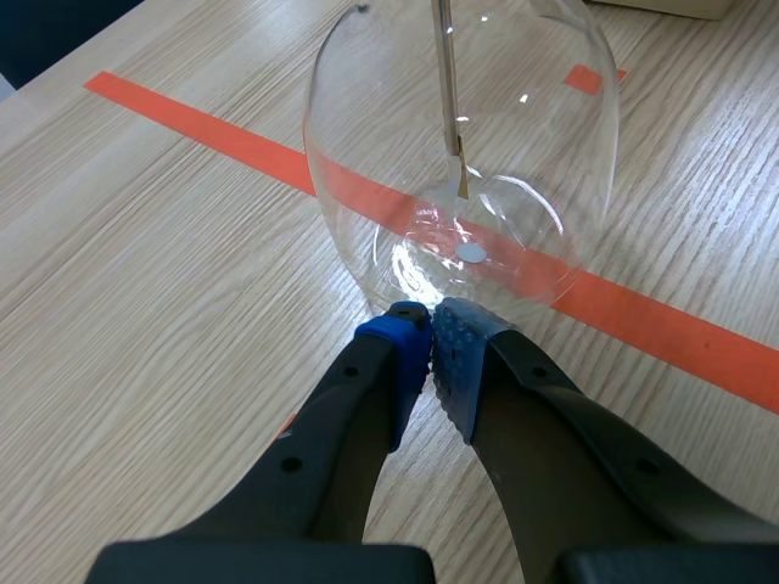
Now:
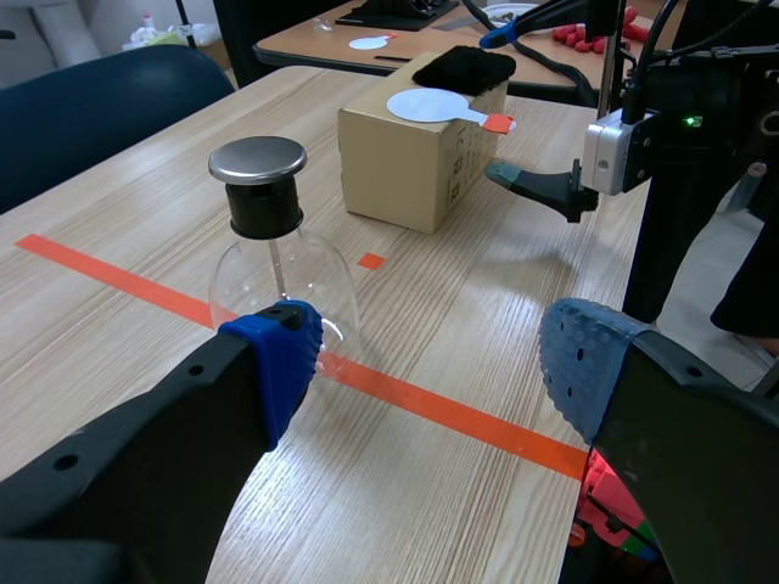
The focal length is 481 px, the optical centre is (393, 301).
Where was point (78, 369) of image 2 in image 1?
[139, 262]
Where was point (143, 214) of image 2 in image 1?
[234, 32]
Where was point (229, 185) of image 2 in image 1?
out of view
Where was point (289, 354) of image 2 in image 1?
on the gripper
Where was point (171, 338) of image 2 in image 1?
[264, 217]
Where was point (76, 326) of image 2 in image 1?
[141, 197]
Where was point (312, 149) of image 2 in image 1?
out of view
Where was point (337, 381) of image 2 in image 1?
[551, 306]
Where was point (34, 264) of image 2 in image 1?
[102, 111]
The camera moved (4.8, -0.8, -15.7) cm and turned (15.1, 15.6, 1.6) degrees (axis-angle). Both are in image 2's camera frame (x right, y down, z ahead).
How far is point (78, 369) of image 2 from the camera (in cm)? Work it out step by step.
Same point in image 1: (139, 262)
Lens distortion: small
Corrected for the turn = (139, 262) rotated by (-15.1, -15.6, -1.6) degrees = (-69, 407)
Disparity in x = -69 - 78 = -147 px
Pixels from centre = -69 - 393 = -462 px
Depth = (focal length × move right - pixels from centre × move ahead) / disparity = (481 × 4.8 - (-462) × (-15.7)) / (-147) = (2308.8 - 7253.4) / (-147) = -4944.6 / (-147) = 33.6 cm
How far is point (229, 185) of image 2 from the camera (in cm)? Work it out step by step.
Same point in image 1: out of view, so can't triangulate
Estimated depth ≈ 23.7 cm
